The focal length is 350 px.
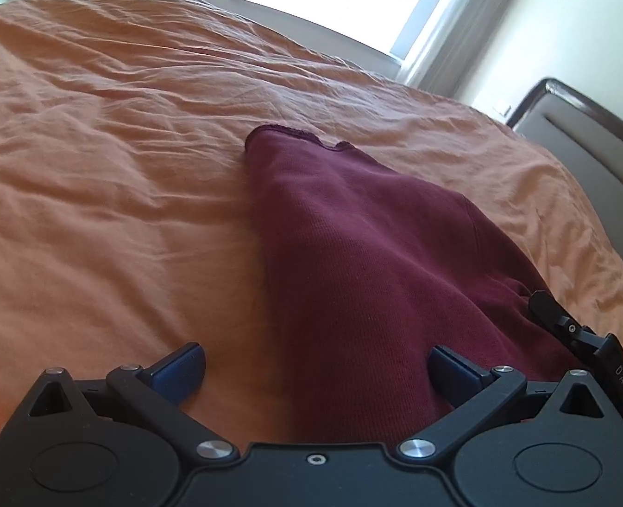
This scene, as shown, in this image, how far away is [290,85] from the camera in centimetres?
43.3

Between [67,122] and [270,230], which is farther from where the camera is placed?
[67,122]

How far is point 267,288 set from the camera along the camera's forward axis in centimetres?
17.7

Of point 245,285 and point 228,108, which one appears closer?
point 245,285

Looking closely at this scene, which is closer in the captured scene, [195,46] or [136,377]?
[136,377]

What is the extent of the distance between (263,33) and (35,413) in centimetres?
72.1

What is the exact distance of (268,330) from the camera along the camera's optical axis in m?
0.162

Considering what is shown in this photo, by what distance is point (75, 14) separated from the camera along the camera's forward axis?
1.172 ft

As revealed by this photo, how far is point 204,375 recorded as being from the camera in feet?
0.438

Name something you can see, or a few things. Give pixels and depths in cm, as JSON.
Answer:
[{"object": "grey headboard", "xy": [605, 150], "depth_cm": 107.1}, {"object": "orange bedsheet", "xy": [81, 178], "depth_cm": 17.6}, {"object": "dark red knit garment", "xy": [359, 262], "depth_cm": 15.1}]

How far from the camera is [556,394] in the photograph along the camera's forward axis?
7.1cm

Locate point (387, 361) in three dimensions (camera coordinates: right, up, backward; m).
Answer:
(0.028, -0.040, -0.123)

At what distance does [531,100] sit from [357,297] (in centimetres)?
203.8

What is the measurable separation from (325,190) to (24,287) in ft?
0.547

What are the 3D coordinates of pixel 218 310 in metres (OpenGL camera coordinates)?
(-0.044, -0.027, -0.160)

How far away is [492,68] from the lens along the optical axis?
2.118m

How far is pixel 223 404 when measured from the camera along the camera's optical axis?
0.126m

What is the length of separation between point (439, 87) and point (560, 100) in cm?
129.6
